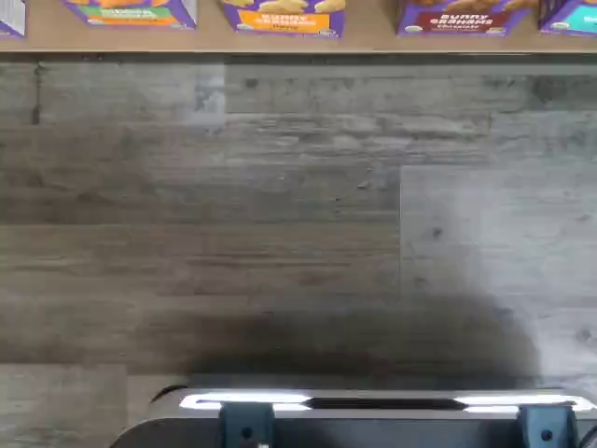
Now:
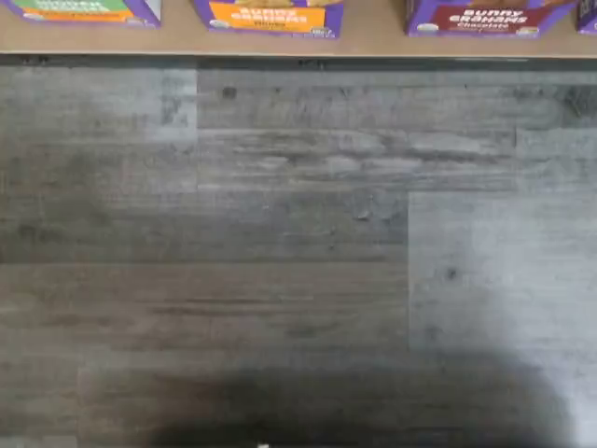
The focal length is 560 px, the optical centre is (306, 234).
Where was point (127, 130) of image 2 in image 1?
[167, 114]
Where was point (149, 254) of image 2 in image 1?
[186, 217]
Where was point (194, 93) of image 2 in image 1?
[222, 84]
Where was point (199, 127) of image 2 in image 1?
[226, 112]
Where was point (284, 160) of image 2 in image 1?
[297, 139]
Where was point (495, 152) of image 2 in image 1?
[474, 132]
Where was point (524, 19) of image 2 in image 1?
[490, 21]
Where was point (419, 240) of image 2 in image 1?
[409, 205]
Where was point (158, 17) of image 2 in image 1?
[195, 22]
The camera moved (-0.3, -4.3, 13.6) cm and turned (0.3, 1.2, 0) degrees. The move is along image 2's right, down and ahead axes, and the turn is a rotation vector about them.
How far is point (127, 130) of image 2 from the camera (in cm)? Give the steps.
Same point in image 1: (167, 114)
Lens distortion: small
Corrected for the turn = (167, 114) rotated by (-0.3, -1.2, 0) degrees = (155, 116)
Disparity in x = 155 - 127 = 28 px
Pixels from centre = 155 - 306 = -151 px
Depth = (focal length * move right - pixels from centre * move ahead) / disparity = (560 * (-0.3) - (-151) * 13.6) / 28 = (-168 - (-2053.6)) / 28 = 1885.6 / 28 = 67.3 cm
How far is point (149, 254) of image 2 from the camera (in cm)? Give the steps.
Same point in image 1: (186, 217)
Lens distortion: small
Corrected for the turn = (186, 217) rotated by (-0.3, -1.2, 0) degrees = (174, 220)
Disparity in y = 220 - 254 = -34 px
Pixels from centre = 220 - 234 = -14 px
Depth = (focal length * move down - pixels from centre * move ahead) / disparity = (560 * (-4.3) - (-14) * 13.6) / (-34) = (-2408 - (-190.4)) / (-34) = -2217.6 / (-34) = 65.2 cm
